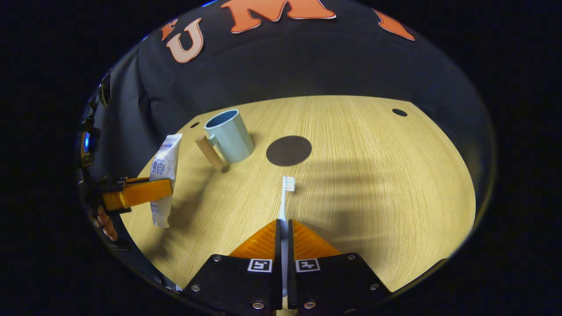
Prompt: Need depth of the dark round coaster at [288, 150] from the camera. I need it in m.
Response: Around 0.266 m.

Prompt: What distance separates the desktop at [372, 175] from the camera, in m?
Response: Around 0.187 m.

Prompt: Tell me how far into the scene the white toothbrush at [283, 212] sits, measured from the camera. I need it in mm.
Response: Around 151 mm.

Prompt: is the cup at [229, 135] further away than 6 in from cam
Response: Yes.

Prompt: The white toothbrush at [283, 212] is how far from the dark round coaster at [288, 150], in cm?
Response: Around 14.6 cm.

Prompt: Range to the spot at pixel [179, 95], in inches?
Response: Around 17.7 in.

